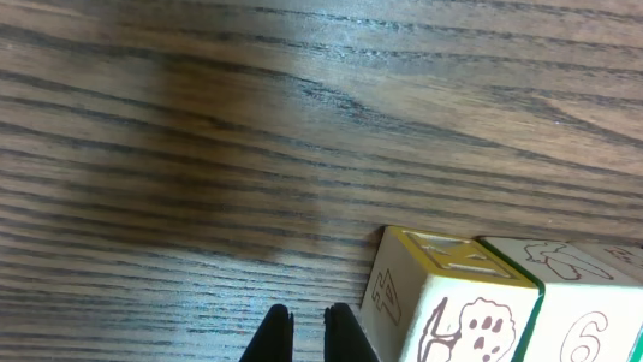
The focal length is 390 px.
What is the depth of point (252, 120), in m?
0.100
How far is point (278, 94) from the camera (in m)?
0.099
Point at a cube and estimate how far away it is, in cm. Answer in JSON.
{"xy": [450, 300], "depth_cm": 8.7}
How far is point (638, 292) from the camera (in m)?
0.095
